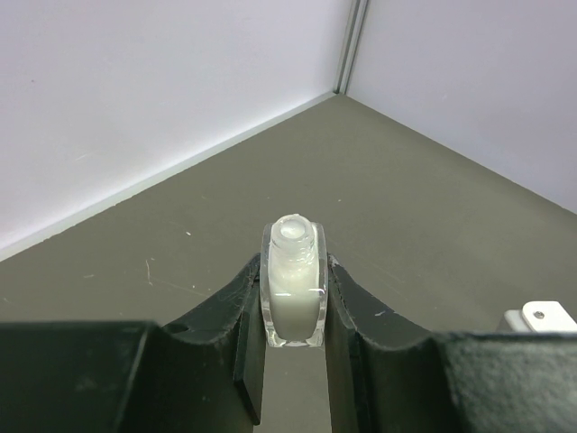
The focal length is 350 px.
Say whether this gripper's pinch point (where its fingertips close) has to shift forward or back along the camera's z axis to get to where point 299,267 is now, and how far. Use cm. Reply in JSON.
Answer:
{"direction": "back", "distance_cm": 4.3}

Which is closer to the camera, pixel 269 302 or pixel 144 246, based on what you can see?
pixel 269 302

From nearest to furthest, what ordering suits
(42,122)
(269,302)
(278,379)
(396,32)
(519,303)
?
(269,302) < (278,379) < (42,122) < (519,303) < (396,32)

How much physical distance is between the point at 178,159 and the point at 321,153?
0.872 feet

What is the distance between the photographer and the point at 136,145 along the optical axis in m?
0.55

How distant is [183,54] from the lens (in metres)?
0.52

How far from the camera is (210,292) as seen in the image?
1.473ft

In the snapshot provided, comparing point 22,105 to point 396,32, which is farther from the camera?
point 396,32

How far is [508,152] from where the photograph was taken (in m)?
0.70

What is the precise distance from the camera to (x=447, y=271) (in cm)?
52.2

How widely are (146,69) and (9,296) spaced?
33.8 centimetres

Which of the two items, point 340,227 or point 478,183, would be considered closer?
point 340,227

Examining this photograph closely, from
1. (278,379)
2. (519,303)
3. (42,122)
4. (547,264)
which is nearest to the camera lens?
(278,379)

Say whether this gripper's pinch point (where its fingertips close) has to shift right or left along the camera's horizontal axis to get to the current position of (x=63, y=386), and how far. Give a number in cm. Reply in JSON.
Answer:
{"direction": "left", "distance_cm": 2.1}

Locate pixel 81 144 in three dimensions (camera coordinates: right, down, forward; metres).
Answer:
(-0.291, -0.100, 0.481)

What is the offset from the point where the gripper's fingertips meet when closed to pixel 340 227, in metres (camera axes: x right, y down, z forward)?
(0.073, -0.002, 0.406)

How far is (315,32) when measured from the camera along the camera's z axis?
2.378ft

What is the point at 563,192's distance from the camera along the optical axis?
26.32 inches

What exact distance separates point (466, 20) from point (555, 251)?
0.44 metres

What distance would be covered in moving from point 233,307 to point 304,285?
0.081 feet

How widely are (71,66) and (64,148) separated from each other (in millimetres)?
108

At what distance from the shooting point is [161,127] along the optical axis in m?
0.57

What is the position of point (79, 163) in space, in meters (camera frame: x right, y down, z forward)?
(-0.301, -0.075, 0.493)

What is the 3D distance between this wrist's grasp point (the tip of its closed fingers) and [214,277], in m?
0.34

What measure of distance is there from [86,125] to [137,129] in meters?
0.08

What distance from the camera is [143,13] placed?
17.58 inches

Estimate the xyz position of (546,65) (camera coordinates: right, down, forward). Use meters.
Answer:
(0.435, -0.260, 0.598)
